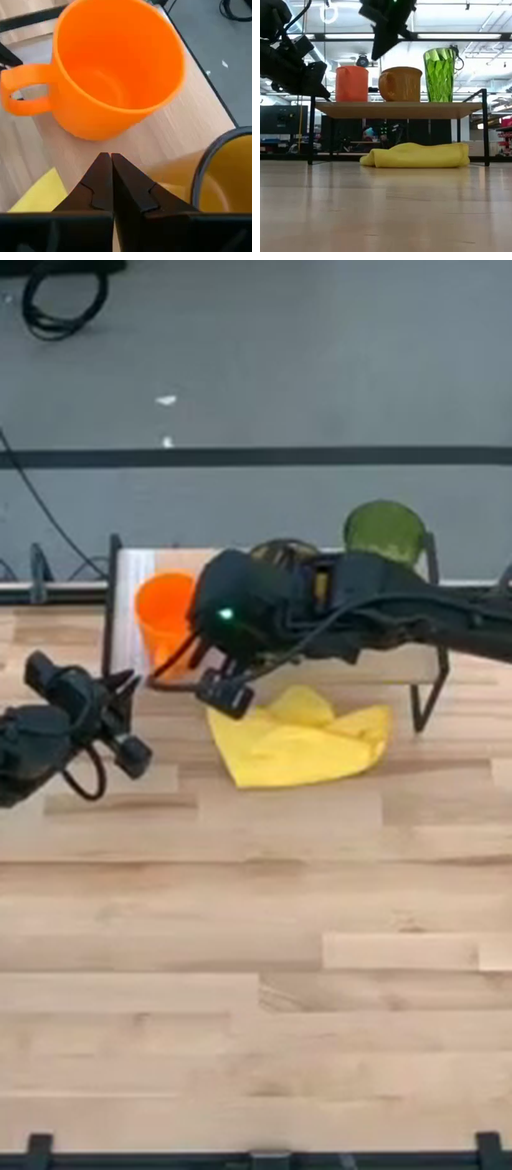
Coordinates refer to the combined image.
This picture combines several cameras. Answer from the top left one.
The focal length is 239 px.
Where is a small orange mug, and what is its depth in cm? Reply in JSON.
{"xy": [111, 61], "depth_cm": 20.7}
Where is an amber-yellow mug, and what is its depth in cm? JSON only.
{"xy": [247, 171], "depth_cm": 17.9}
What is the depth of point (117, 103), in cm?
21.3
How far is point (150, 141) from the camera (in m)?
0.233
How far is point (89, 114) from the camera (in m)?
0.149
